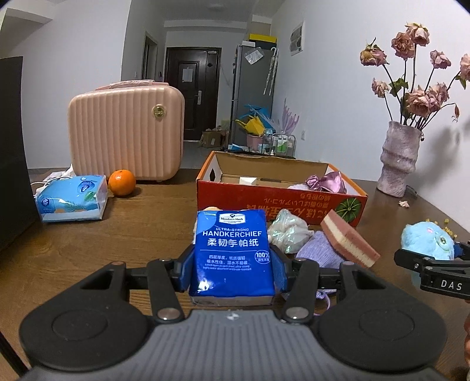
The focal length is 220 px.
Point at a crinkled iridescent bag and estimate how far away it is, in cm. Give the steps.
Location: (286, 230)
Endpoints: (273, 221), (304, 244)
Size in pixels = √((304 - 273)² + (244 - 221)²) = 39 px
Physical size ≈ 5.5 cm
Depth = focal length · physical size / size in pixels = 220 · 5.5 / 39 = 31.0 cm
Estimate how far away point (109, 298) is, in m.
0.061
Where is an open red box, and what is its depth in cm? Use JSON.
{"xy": [279, 199], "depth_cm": 37.8}
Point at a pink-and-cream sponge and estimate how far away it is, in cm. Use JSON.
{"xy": [349, 239], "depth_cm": 24.6}
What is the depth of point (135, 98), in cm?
42.3
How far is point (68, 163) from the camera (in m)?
2.452
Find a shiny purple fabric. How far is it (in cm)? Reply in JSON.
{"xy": [326, 182], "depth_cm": 41.8}
